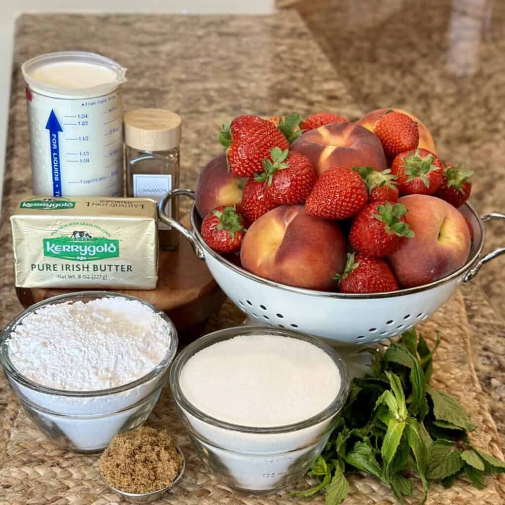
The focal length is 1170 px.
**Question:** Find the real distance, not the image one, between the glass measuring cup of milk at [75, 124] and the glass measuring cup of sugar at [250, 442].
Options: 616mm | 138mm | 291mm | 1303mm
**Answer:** 291mm

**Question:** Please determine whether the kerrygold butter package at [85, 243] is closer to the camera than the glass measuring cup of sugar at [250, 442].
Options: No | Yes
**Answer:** No

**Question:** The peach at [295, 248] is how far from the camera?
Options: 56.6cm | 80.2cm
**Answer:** 80.2cm

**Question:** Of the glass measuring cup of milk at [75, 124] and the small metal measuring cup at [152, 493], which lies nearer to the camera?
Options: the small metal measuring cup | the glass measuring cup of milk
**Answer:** the small metal measuring cup

